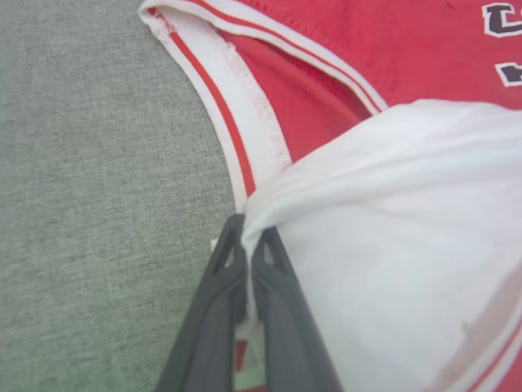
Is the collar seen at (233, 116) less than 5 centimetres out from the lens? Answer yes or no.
no
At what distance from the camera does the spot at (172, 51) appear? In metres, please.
Depth: 0.140 metres.
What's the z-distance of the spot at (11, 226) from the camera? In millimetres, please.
Maybe 107 millimetres.
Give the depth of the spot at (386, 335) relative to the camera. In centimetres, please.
Roughly 9.7 centimetres from the viewpoint.
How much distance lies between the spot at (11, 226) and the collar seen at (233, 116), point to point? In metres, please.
I get 0.085 metres.
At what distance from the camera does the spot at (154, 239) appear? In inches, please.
Depth: 4.3 inches.
